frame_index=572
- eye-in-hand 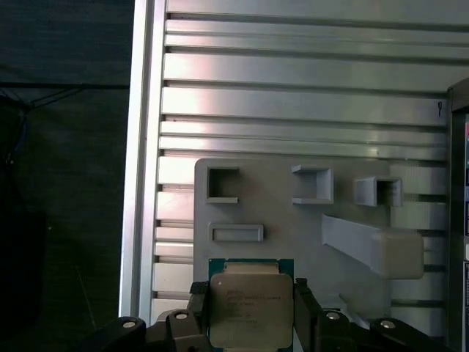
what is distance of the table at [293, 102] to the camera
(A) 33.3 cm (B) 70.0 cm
A
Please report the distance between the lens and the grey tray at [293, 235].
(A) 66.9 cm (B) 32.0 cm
B
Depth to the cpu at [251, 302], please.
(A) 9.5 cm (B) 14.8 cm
B
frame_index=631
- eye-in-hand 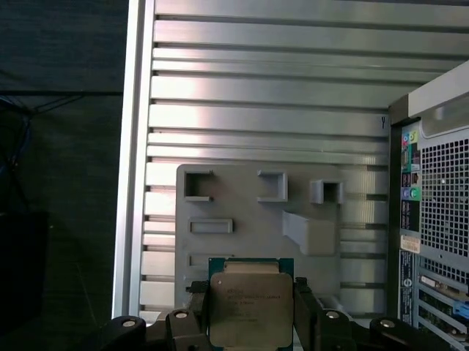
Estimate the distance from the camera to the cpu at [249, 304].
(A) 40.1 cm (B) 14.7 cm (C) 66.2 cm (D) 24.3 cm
B
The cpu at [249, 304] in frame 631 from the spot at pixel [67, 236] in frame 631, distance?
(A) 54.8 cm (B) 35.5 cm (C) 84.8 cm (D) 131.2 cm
D
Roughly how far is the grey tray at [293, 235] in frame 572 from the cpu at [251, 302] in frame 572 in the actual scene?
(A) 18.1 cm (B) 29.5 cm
A
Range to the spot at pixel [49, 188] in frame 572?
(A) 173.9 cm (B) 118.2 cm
B
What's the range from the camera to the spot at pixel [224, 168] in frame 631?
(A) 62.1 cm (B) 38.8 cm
B
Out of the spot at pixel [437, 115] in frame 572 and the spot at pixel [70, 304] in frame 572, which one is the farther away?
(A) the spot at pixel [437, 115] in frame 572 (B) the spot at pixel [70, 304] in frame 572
B
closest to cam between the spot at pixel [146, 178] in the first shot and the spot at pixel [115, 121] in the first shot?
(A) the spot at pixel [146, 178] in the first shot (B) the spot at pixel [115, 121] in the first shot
A
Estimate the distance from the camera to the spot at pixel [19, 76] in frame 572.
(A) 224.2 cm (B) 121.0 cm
B
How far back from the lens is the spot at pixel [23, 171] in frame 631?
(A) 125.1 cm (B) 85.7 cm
A
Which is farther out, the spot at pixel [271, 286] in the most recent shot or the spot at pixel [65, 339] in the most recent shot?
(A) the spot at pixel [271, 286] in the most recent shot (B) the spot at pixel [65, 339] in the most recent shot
B
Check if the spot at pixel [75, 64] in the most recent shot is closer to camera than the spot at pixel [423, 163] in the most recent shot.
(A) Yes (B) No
B
